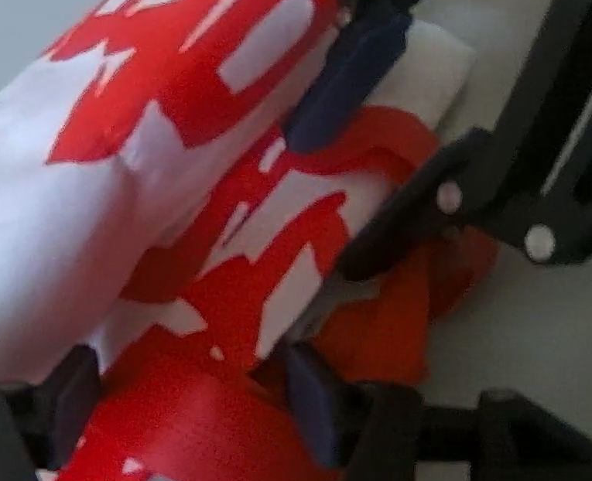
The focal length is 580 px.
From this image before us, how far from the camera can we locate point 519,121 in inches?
4.18

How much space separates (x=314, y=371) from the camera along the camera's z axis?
114 mm

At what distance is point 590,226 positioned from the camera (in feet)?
0.316

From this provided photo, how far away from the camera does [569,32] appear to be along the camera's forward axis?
0.309 feet
